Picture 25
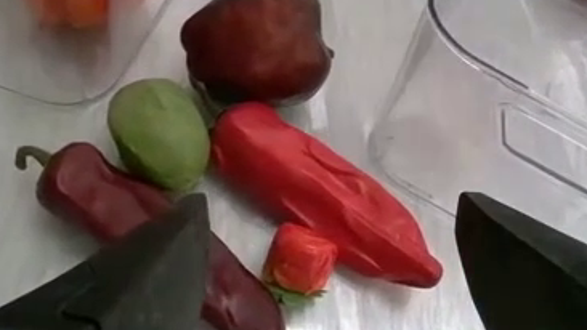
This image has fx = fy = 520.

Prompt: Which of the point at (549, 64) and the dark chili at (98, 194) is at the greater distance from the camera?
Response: the point at (549, 64)

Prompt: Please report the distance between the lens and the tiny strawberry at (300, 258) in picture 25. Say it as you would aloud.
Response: twenty-three centimetres

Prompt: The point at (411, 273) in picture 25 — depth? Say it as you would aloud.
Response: twenty-four centimetres

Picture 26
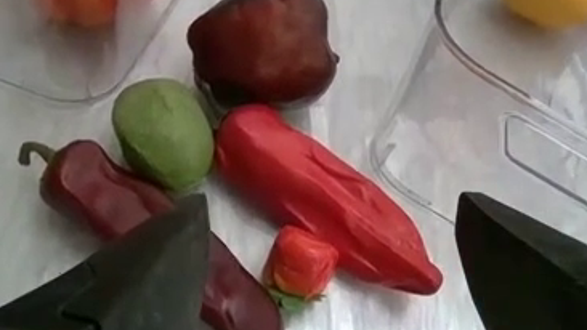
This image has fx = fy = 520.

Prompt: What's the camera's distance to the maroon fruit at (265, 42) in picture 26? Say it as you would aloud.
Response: twenty-four centimetres

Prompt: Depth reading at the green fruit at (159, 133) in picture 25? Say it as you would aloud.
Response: twenty-three centimetres

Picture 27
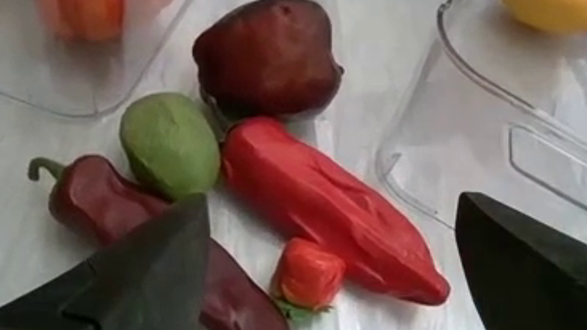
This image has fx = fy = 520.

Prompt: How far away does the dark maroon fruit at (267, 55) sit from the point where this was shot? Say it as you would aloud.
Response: twenty-five centimetres

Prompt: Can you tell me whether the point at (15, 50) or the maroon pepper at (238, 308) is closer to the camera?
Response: the maroon pepper at (238, 308)

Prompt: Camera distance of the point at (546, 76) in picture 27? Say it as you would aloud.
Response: thirty-seven centimetres

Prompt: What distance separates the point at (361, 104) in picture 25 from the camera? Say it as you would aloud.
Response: thirty-one centimetres

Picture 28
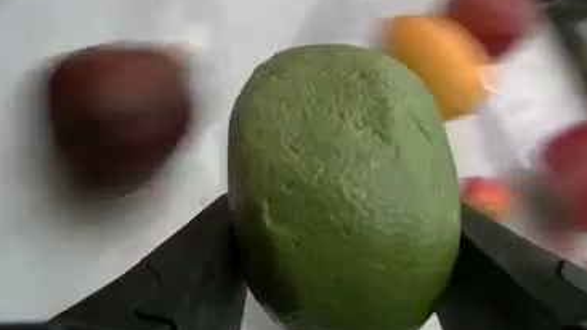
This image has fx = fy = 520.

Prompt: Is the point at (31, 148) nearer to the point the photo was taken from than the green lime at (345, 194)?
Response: no

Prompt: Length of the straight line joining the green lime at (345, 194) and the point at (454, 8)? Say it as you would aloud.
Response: thirty-four centimetres

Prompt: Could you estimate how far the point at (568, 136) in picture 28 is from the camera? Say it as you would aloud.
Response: thirty-three centimetres

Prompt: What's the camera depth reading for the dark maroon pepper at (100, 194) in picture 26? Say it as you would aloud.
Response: twenty-one centimetres

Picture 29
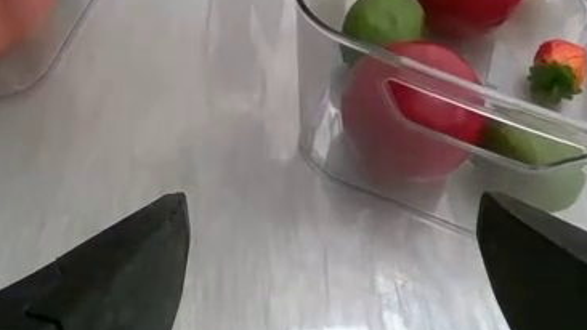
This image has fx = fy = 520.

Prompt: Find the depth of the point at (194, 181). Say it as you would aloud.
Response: twenty-seven centimetres

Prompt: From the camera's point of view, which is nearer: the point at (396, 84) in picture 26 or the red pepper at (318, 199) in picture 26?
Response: the red pepper at (318, 199) in picture 26

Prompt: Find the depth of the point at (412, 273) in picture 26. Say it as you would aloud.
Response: twenty-four centimetres

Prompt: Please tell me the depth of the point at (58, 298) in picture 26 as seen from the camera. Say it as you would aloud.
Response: six centimetres

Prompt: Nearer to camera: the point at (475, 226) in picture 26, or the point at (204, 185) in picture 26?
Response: the point at (475, 226) in picture 26

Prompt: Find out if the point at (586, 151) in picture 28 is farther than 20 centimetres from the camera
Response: yes

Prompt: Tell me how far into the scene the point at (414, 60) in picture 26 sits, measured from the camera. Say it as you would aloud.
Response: thirty-four centimetres

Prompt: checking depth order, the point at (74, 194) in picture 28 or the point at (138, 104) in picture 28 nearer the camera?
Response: the point at (138, 104) in picture 28

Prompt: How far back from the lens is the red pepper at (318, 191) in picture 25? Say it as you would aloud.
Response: twenty-four centimetres

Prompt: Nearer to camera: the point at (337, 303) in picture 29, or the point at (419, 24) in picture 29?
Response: the point at (337, 303) in picture 29

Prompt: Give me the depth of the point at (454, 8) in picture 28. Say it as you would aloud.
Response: thirty-seven centimetres

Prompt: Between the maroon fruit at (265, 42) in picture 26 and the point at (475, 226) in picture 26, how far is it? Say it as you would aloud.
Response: seventeen centimetres

